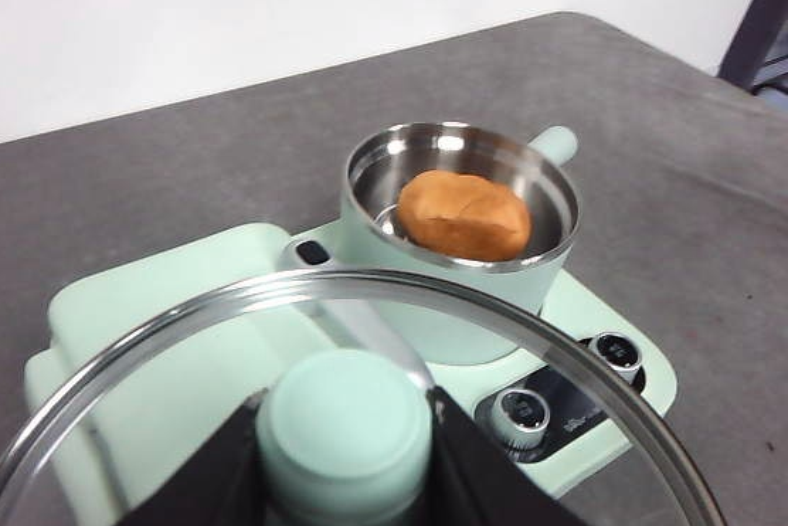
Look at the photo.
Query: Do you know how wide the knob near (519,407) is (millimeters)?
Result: Probably around 30 millimeters.
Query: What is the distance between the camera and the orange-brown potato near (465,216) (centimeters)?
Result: Its depth is about 41.8 centimeters.
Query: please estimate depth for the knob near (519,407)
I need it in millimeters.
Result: Approximately 380 millimeters.
